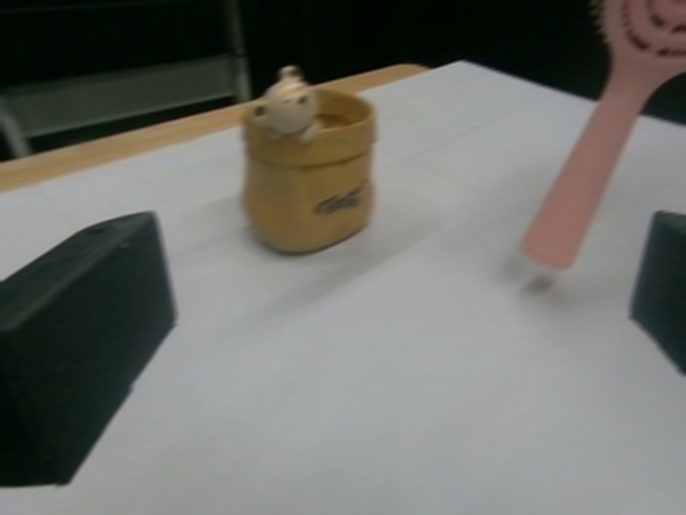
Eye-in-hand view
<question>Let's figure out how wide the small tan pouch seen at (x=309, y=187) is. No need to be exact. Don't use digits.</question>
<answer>three inches</answer>
